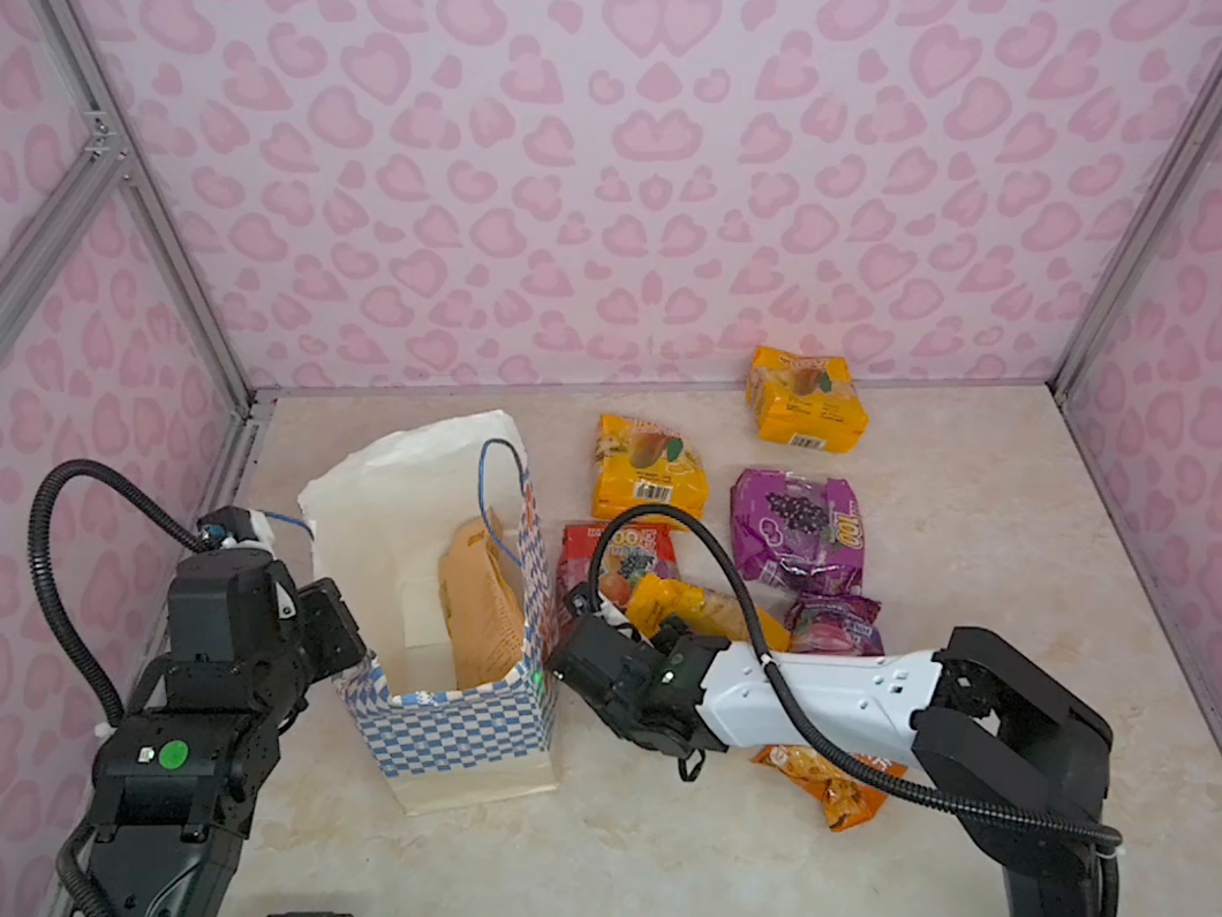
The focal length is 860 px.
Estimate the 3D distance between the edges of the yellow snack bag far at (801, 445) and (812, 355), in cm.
14.7
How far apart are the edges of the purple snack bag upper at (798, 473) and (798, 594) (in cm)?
15.3
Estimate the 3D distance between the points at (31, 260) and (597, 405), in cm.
67.4
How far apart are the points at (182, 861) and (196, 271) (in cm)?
83.9
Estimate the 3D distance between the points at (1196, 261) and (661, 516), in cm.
74.6
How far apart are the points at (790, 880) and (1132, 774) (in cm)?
37.8
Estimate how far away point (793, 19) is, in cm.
88.6
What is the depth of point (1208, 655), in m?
1.007
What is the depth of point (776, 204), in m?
1.045
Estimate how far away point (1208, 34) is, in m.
0.893
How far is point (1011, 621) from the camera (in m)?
1.007
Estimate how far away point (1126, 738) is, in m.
0.910
